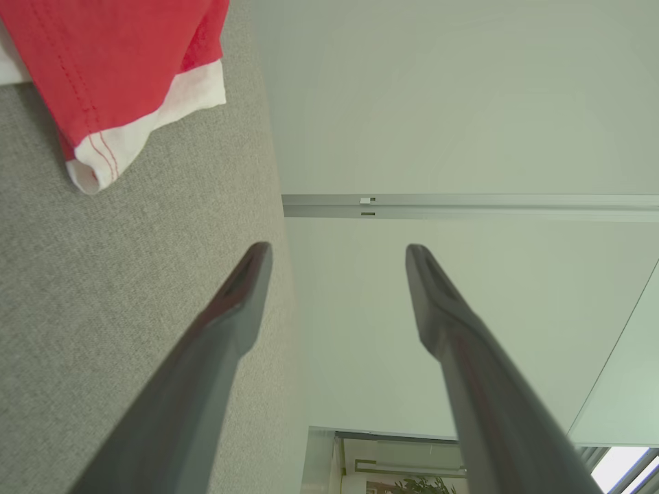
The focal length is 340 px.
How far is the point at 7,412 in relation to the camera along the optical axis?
0.127 m

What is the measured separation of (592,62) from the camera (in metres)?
0.599

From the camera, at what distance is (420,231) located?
86.0 cm

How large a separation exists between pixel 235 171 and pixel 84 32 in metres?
0.175

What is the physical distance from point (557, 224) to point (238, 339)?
36.73 inches

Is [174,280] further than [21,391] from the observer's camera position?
Yes

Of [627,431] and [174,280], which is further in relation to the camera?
[627,431]

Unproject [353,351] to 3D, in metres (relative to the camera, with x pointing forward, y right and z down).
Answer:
(1.129, 0.084, 0.349)

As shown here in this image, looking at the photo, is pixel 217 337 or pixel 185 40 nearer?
pixel 217 337

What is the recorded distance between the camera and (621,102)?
2.064 feet

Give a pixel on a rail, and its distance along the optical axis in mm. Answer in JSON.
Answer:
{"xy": [506, 206], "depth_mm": 784}

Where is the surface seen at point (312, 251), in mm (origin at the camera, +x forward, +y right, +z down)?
(933, -45, 11)

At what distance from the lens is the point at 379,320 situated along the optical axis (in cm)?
104.0

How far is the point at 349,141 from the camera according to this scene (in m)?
0.744

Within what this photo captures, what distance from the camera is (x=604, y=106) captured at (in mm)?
637

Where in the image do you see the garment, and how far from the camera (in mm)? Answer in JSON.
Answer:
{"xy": [115, 61], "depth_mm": 138}

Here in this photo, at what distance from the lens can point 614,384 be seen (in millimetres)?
1054

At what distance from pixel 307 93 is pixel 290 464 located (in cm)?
69.4

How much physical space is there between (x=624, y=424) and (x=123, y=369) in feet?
5.241
